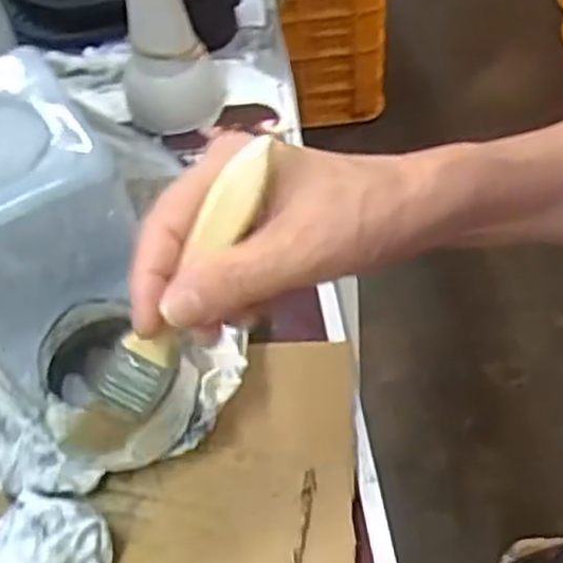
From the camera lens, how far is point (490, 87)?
175.6 centimetres

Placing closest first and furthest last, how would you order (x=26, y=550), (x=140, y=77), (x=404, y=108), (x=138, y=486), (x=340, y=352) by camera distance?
(x=26, y=550)
(x=138, y=486)
(x=340, y=352)
(x=140, y=77)
(x=404, y=108)

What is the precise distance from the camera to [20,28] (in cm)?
68.3

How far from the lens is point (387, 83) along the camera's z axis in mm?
1666

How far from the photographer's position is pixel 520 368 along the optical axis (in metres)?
1.314

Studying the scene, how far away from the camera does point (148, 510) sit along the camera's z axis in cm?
41.5

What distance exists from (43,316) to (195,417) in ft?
0.312

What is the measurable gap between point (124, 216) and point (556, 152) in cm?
21.1

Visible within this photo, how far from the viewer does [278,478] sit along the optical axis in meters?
0.419

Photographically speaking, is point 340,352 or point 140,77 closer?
point 340,352

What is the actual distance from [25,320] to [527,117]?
5.300 feet

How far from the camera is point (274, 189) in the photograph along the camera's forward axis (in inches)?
11.99

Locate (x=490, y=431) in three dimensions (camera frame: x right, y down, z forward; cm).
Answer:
(34.6, 24.8, 127.7)

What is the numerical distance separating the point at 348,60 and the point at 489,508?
87.7cm

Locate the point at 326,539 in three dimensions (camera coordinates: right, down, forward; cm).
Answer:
(2.4, 13.5, 40.2)

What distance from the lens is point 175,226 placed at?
0.300 m

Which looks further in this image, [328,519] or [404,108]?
[404,108]

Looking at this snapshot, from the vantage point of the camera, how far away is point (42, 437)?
1.398ft

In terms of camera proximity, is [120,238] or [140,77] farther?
[140,77]

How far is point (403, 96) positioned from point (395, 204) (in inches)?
56.64

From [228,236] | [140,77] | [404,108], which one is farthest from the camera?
[404,108]

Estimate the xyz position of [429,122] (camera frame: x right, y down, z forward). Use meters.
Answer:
(0.323, -0.341, 1.763)

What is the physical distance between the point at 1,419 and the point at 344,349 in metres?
0.199
